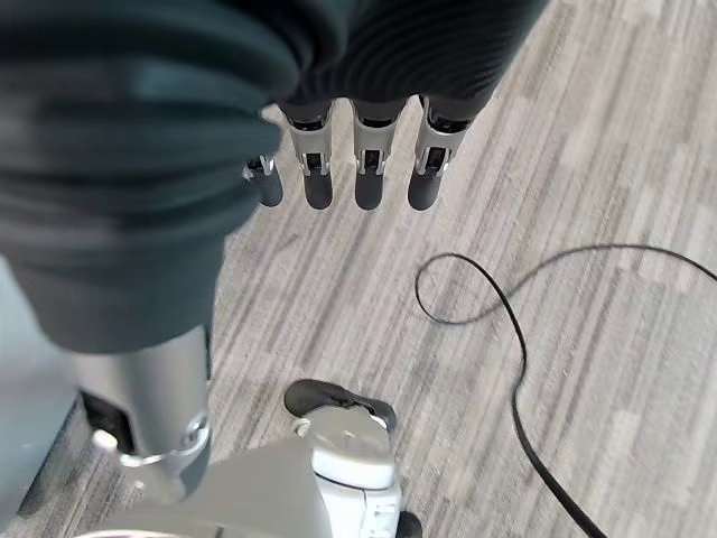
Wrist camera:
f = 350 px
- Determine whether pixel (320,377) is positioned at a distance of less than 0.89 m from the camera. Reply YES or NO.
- YES
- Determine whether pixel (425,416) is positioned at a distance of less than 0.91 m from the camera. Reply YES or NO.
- YES
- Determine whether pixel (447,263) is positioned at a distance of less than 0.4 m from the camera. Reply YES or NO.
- NO
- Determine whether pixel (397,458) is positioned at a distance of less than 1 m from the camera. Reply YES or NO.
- YES
